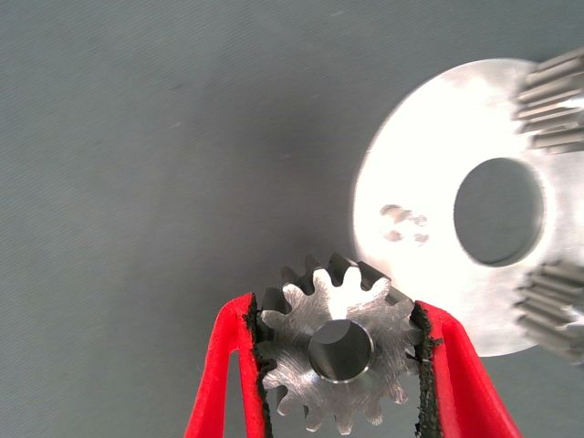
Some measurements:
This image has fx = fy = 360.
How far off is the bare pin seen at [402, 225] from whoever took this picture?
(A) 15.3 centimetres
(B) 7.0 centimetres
(A) 15.3 centimetres
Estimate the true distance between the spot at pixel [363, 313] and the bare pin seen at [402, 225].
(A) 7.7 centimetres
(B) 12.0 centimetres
(A) 7.7 centimetres
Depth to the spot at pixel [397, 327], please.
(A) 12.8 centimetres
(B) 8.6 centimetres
(B) 8.6 centimetres
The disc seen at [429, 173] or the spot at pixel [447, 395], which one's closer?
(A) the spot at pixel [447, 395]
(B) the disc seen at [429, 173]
(A) the spot at pixel [447, 395]
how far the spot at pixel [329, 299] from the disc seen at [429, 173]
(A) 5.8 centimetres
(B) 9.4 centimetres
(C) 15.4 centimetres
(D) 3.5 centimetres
(B) 9.4 centimetres
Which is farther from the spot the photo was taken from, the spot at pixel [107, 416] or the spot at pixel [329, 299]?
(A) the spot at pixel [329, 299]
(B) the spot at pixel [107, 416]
(B) the spot at pixel [107, 416]
